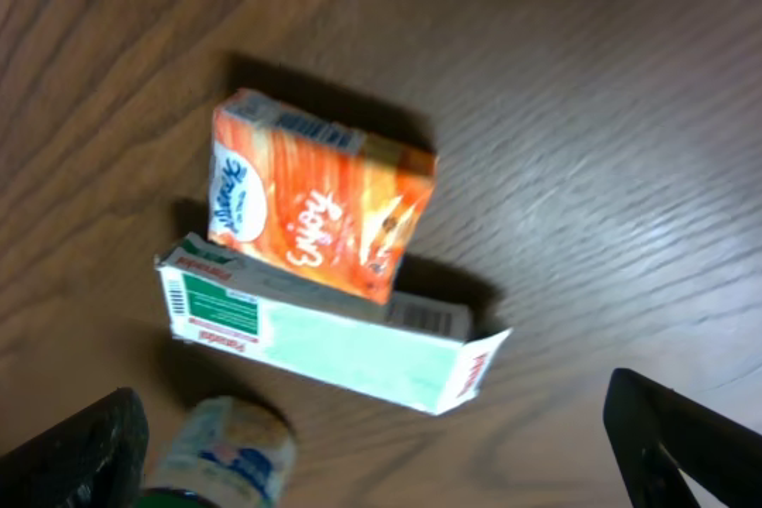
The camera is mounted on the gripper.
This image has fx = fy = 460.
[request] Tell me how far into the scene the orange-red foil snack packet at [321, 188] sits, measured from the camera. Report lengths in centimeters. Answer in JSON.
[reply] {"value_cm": 14.5}
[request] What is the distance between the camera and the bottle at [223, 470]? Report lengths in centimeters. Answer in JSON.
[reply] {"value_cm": 22.3}
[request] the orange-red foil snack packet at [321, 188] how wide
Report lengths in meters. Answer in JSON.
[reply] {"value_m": 0.069}
